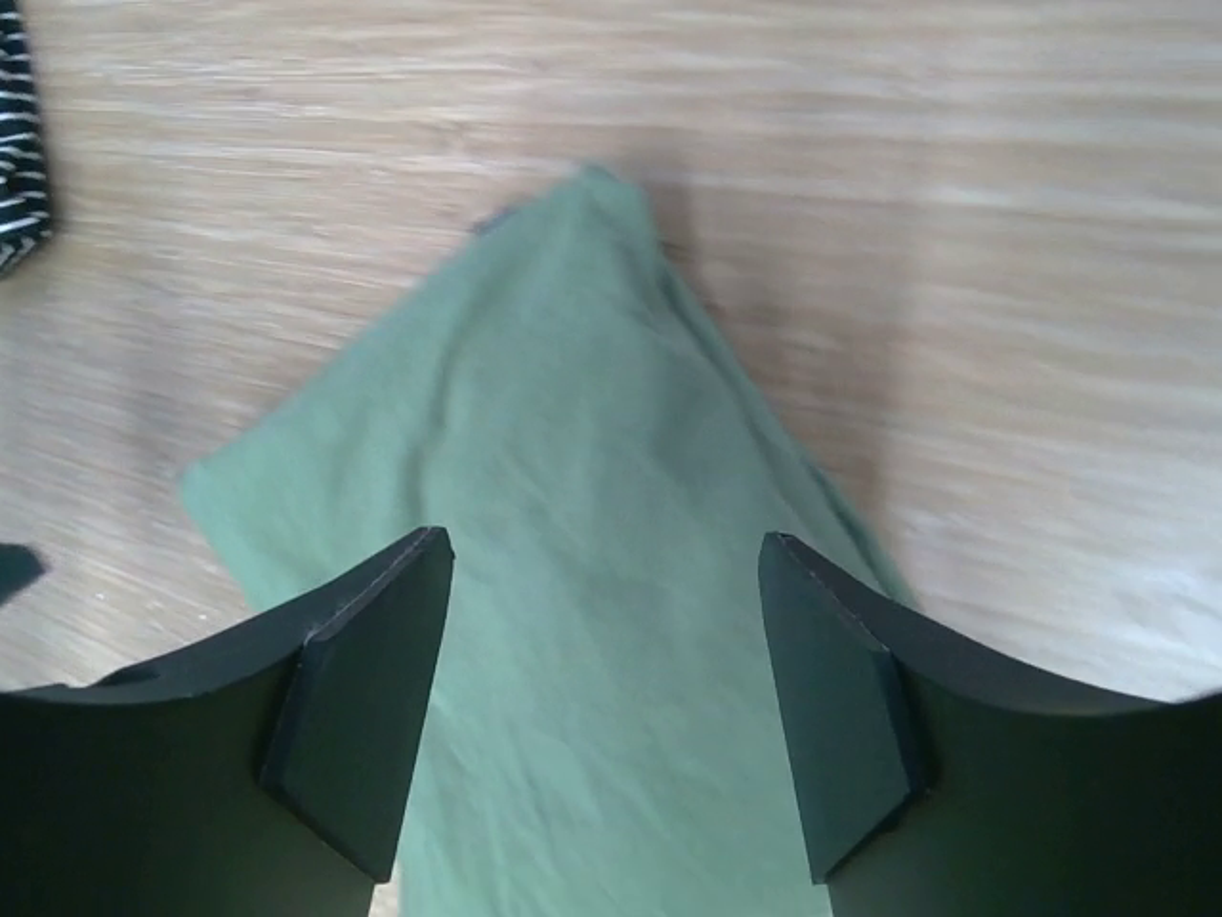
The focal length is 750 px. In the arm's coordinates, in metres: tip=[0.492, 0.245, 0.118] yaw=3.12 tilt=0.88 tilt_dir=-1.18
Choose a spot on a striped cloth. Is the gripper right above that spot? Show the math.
Striped cloth: pixel (20, 228)
Going straight down, the gripper lands at: (725, 495)
Gap right in the picture ≈ -0.335 m
Gap up in the picture ≈ 0.104 m
Picture right, in the arm's axes = (cos(yaw), sin(yaw)) = (cos(3.12), sin(3.12)) = (-1.000, 0.022)
Picture up, in the arm's axes = (-sin(yaw), cos(yaw)) = (-0.022, -1.000)
Move = gap right * picture right + gap up * picture up = -0.335 * (-1.000, 0.022) + 0.104 * (-0.022, -1.000) = (0.333, -0.111) m
Target = tip + move = (0.492, 0.245) + (0.333, -0.111) = (0.825, 0.134) m
Length of the move = sqrt(0.333^2 + (-0.111)^2) = 0.351 m
Lined up (within 0.02 m)? 0.351 >= 0.02, so no
